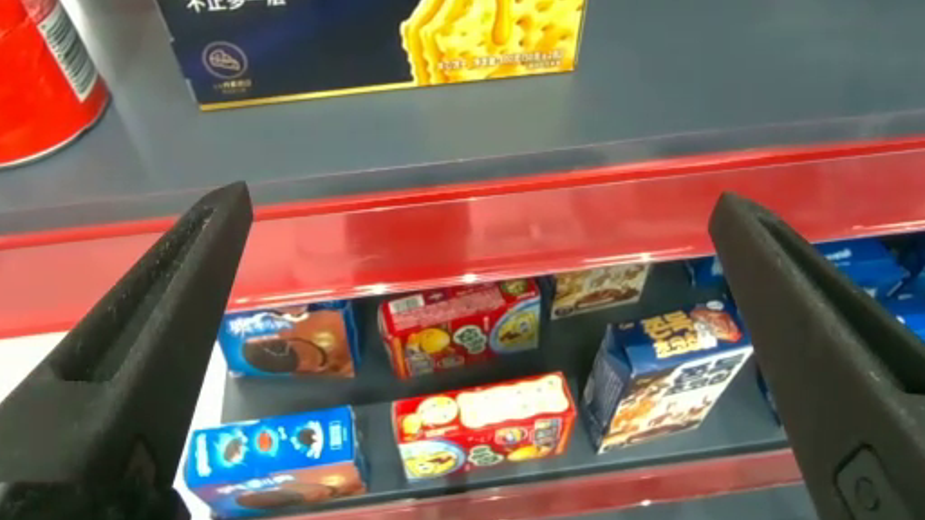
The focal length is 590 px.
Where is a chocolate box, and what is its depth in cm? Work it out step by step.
Position in the image: (479, 427)
Opposite edges: (398, 442), (575, 410)
Size in the image = √((575 - 398)² + (442 - 410)²) = 180 px
True size ≈ 14.1 cm
Depth = focal length · true size / size in the image = 590 · 14.1 / 180 = 46.2 cm
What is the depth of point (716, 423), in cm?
53.6
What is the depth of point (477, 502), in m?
0.512
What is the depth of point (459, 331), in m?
0.540
